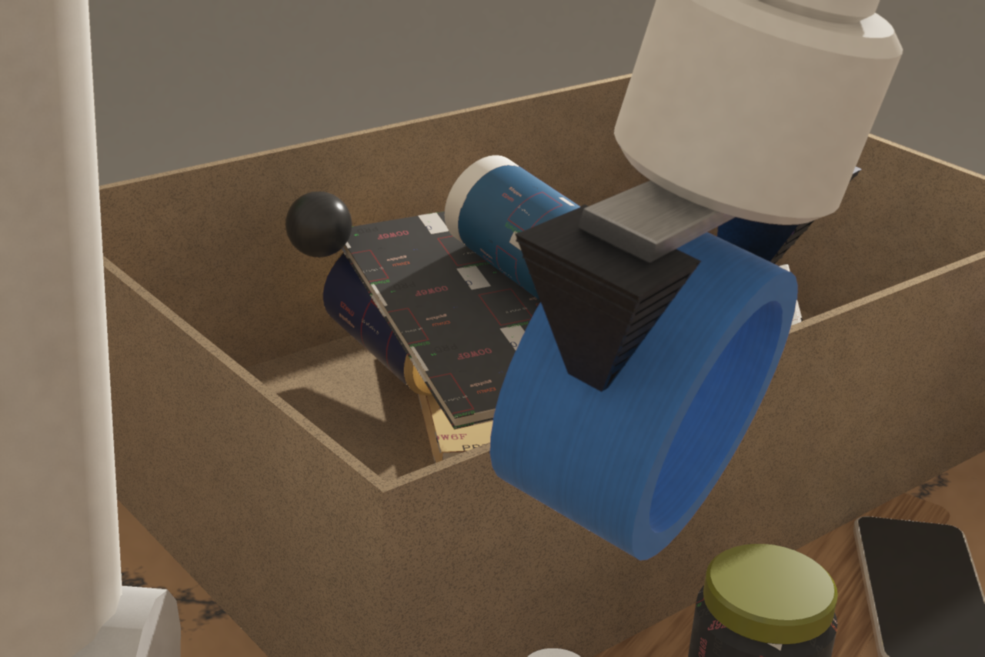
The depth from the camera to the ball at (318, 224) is 38.4 inches.
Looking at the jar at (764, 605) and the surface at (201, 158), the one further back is the surface at (201, 158).
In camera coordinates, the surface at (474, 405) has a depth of 34.1 inches.
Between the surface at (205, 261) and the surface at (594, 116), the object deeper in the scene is the surface at (594, 116).
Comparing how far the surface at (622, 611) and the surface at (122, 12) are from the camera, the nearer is the surface at (622, 611).
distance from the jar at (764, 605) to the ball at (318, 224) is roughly 17.0 inches
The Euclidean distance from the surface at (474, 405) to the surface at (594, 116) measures 16.6 inches.
